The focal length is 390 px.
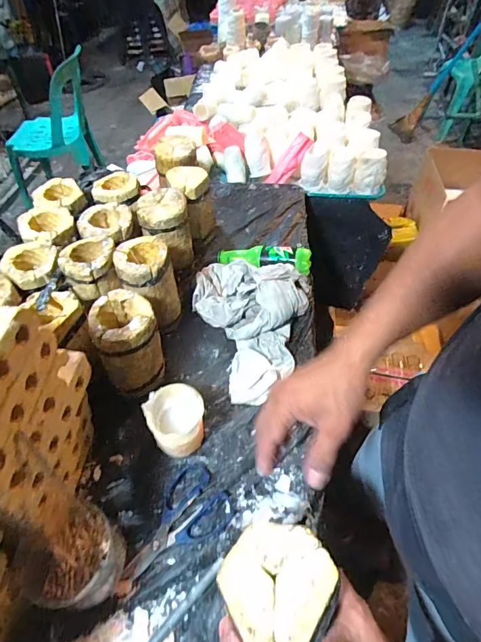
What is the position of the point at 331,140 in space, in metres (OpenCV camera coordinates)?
(0.237, -0.471, 0.997)

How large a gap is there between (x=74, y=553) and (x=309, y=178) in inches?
35.10

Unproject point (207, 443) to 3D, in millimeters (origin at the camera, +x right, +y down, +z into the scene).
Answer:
(-50, 180, 585)

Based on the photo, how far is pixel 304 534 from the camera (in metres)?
0.345

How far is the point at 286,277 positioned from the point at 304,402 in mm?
332

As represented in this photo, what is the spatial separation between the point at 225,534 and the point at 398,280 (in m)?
0.374

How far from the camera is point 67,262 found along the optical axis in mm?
583

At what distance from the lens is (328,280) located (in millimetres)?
1118

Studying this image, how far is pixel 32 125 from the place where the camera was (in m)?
1.903

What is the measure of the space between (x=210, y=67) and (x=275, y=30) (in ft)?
1.200

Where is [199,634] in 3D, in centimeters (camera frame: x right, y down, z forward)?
(-4.6, 35.1, 45.7)

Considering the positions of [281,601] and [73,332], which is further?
[73,332]

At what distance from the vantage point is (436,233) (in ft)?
1.374

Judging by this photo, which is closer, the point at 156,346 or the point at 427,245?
the point at 427,245

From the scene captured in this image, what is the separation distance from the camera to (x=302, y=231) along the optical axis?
2.792 ft

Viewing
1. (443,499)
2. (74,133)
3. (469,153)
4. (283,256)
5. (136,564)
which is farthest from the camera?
(74,133)

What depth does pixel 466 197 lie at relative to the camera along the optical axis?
16.15 inches

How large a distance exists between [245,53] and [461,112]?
1.427 meters

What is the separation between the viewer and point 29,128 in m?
1.886

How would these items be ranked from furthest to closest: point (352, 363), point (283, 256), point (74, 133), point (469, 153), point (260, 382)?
point (74, 133)
point (469, 153)
point (283, 256)
point (260, 382)
point (352, 363)

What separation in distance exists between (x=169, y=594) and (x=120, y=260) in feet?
1.461

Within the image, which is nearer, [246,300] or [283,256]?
[246,300]

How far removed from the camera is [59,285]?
23.46 inches
